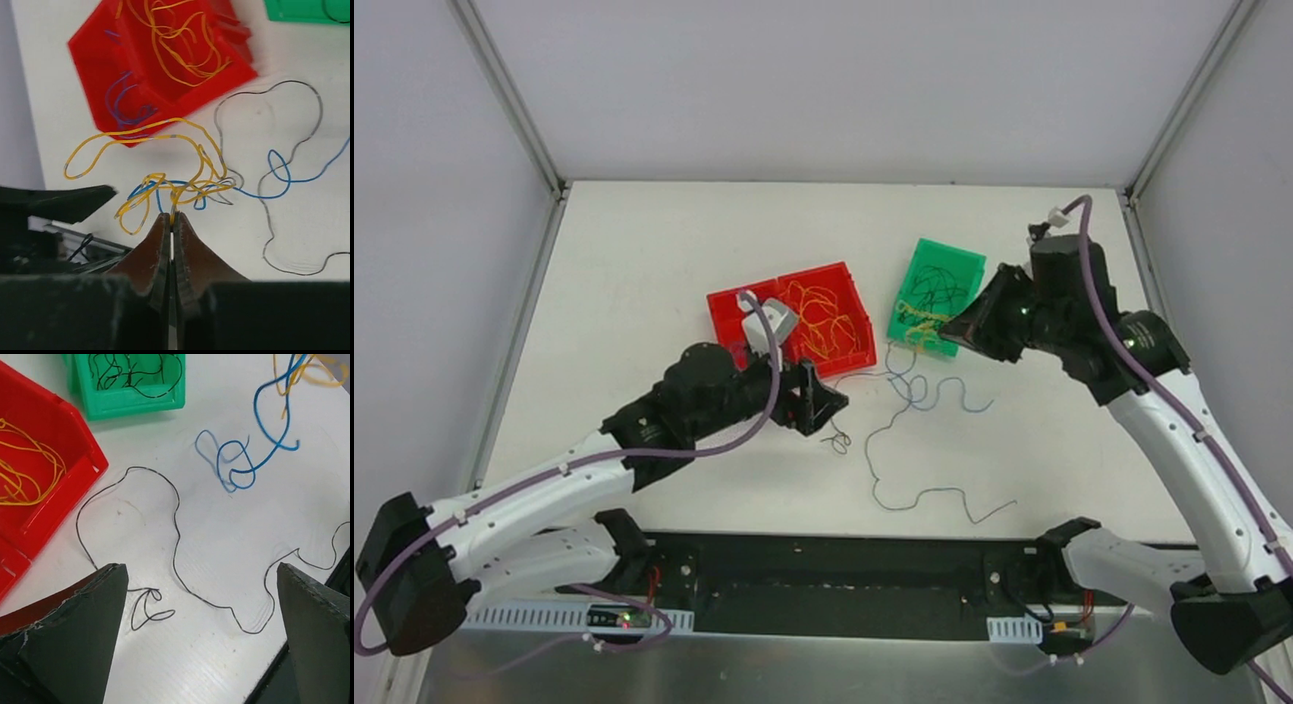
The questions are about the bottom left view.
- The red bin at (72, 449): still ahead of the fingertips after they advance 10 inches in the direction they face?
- Nope.
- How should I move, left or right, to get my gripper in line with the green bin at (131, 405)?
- Left.
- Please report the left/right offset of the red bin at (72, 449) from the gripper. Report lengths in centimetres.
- Left 12.7 centimetres.
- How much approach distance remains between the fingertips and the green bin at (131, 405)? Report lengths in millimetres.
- About 249 millimetres.
